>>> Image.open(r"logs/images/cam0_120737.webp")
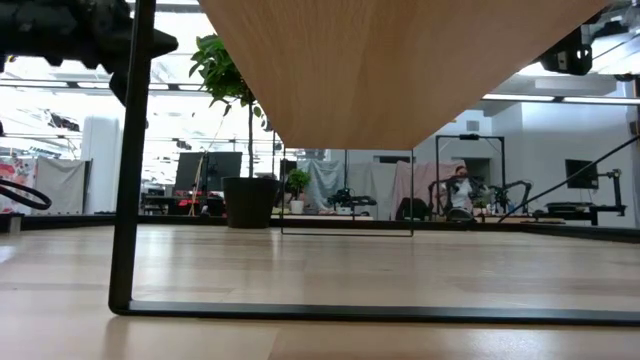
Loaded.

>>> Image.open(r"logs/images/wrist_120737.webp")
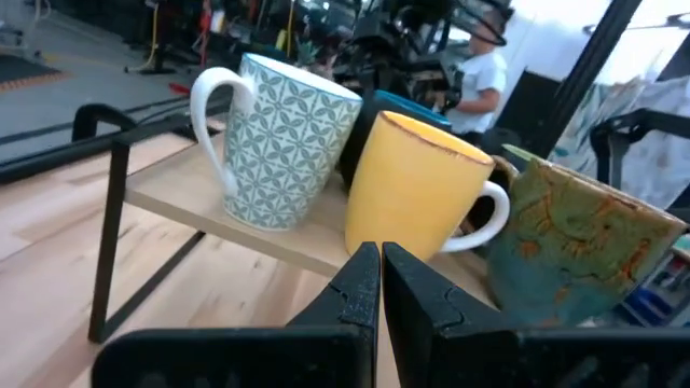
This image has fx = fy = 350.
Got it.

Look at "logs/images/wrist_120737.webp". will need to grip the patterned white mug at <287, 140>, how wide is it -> approx. 10.2 cm
